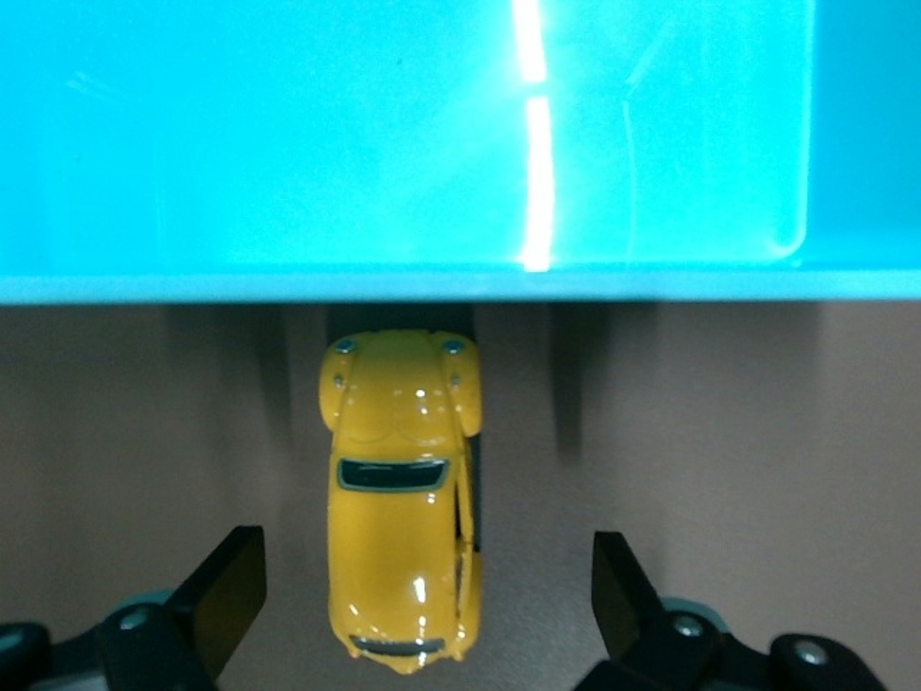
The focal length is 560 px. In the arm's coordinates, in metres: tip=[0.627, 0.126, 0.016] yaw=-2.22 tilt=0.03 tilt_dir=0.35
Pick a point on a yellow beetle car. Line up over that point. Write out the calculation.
Yellow beetle car: pixel (403, 495)
Where the gripper would land: (430, 562)
Gap right in the picture ≈ -0.005 m
Gap up in the picture ≈ 0.024 m
Picture right, in the arm's axes = (cos(yaw), sin(yaw)) = (cos(-2.22), sin(-2.22)) = (-0.605, -0.797)
Picture up, in the arm's axes = (-sin(yaw), cos(yaw)) = (0.797, -0.605)
Move = gap right · picture right + gap up · picture up = -0.005 · (-0.605, -0.797) + 0.024 · (0.797, -0.605) = (0.022, -0.011) m
Goal = tip + move = (0.627, 0.126) + (0.022, -0.011) = (0.649, 0.115) m
Length of the move = √(0.022² + (-0.011)²) = 0.025 m
Already lined up (within 0.02 m)? 0.025 ≥ 0.02, so no
